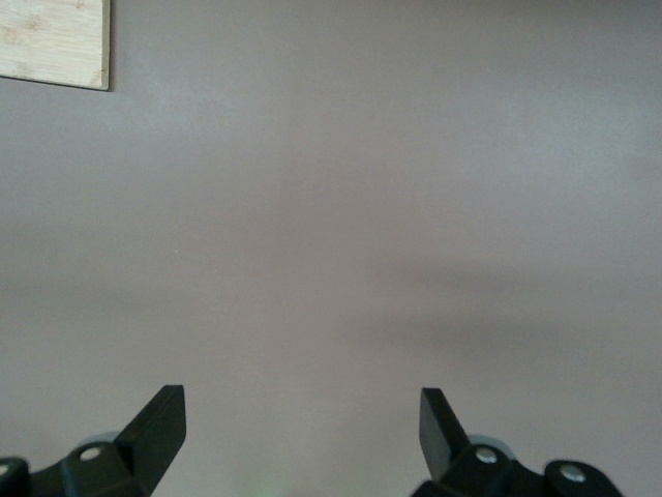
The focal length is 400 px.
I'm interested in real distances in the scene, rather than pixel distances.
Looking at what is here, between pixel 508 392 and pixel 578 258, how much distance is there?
0.23 metres

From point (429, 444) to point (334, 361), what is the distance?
0.47 metres

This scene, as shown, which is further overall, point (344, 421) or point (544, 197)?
point (344, 421)

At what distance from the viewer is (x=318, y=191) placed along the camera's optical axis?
54.8cm

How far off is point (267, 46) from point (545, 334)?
0.56 m

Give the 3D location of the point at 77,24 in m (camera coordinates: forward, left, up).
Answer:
(0.493, 0.319, 0.281)

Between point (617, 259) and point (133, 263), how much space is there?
68.8 cm

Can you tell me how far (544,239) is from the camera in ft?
1.84

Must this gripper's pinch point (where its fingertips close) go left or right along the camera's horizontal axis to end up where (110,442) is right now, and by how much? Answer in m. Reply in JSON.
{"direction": "left", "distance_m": 0.058}

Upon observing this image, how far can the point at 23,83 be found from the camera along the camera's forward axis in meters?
0.51

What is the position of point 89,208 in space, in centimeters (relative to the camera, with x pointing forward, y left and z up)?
(54.9, 33.7, 5.7)

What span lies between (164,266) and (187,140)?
179mm

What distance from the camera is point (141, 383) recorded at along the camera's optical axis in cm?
60.3

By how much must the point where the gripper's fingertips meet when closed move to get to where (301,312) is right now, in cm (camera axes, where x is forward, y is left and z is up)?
(41.9, 3.6, -3.0)

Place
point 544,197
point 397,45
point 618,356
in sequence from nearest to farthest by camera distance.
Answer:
point 397,45
point 544,197
point 618,356

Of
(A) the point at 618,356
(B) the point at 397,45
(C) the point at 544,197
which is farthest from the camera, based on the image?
(A) the point at 618,356

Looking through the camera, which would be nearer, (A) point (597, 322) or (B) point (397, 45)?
(B) point (397, 45)

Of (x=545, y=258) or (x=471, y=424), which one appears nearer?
(x=545, y=258)

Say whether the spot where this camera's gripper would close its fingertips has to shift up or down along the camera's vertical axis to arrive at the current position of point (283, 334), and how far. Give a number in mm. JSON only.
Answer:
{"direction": "down", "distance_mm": 65}

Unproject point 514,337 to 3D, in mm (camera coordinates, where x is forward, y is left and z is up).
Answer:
(590, -268, -129)

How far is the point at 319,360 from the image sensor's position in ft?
1.96

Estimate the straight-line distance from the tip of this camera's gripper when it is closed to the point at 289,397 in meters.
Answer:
0.48

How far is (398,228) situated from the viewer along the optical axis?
1.834ft

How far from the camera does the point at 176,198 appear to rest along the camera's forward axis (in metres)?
0.55

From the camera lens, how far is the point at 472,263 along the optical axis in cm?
56.9

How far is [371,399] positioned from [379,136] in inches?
15.24

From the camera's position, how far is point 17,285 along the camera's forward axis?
1.868 feet
